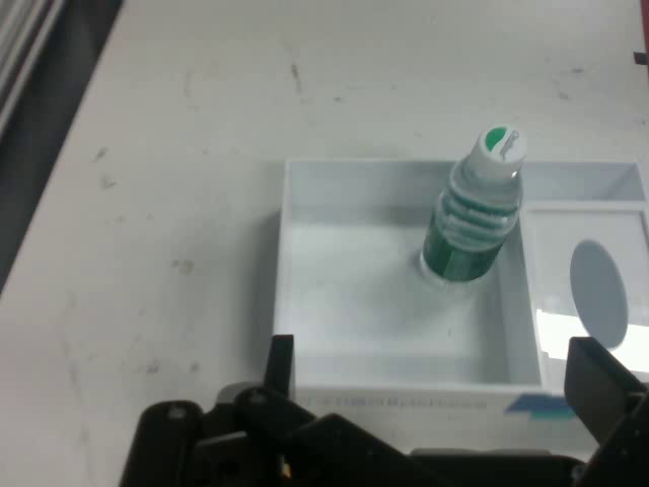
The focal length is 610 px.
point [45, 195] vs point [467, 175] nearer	point [467, 175]
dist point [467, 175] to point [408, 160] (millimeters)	102
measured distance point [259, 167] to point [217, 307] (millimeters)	150
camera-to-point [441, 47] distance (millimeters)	671
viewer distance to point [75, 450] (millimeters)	486
